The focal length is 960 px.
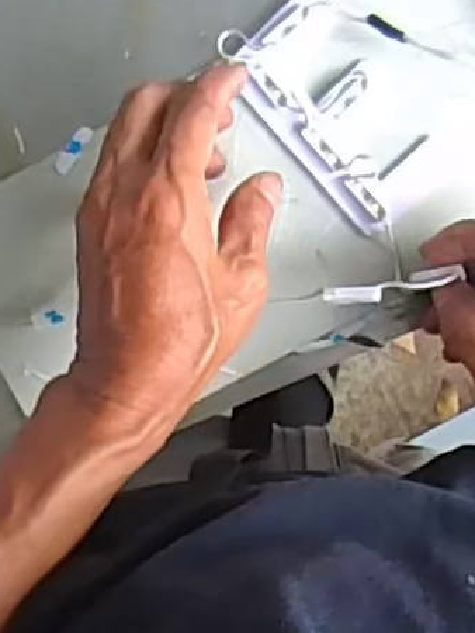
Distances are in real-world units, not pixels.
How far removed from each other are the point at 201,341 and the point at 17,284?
13.1 centimetres

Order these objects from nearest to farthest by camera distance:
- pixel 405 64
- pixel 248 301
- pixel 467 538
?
pixel 467 538, pixel 248 301, pixel 405 64

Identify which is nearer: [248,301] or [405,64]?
[248,301]

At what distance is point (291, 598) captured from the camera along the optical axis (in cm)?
30.0

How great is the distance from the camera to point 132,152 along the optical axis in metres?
0.39

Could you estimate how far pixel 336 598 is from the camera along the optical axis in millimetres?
307

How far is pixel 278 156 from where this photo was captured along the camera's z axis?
46.8cm

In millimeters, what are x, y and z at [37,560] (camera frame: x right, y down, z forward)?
(-76, 93, 358)

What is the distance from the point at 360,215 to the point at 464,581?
0.20 metres

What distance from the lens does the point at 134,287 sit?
37.7cm

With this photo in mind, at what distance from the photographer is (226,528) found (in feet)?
1.16

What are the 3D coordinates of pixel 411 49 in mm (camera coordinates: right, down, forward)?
(81, -124, 462)

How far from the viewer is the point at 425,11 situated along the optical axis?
0.46 m

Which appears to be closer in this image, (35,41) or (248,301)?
(248,301)

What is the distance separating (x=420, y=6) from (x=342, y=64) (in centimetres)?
4.6

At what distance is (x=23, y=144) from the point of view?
1.558ft

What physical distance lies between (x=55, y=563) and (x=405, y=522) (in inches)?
5.32

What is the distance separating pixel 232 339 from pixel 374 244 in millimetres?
112

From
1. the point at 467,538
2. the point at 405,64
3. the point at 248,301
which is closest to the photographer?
the point at 467,538

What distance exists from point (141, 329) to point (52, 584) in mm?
104

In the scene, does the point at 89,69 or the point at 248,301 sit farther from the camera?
the point at 89,69

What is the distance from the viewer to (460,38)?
0.46 metres

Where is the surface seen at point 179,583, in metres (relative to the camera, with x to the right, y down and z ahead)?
(-0.020, 0.092, 0.326)
